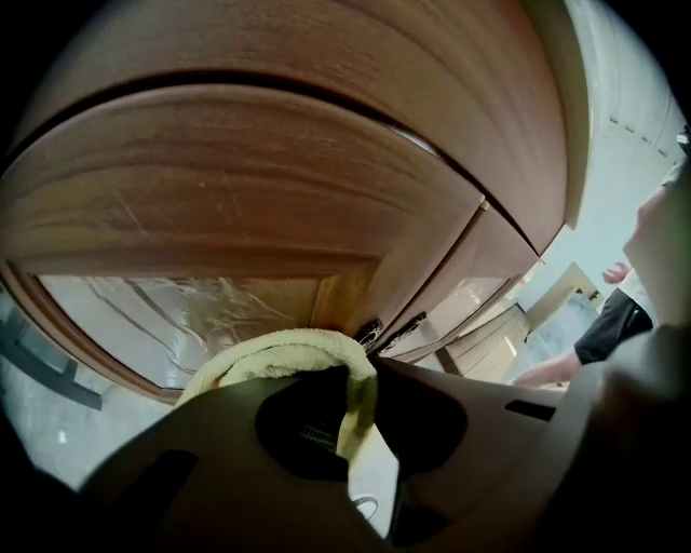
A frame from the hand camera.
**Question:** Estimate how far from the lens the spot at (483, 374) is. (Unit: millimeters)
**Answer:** 654 millimeters.

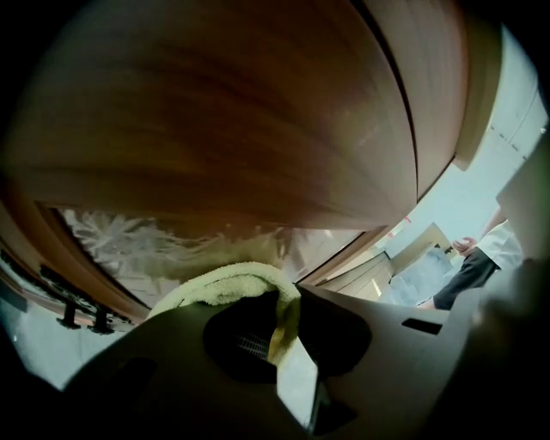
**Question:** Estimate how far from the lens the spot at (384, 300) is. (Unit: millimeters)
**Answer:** 930 millimeters.

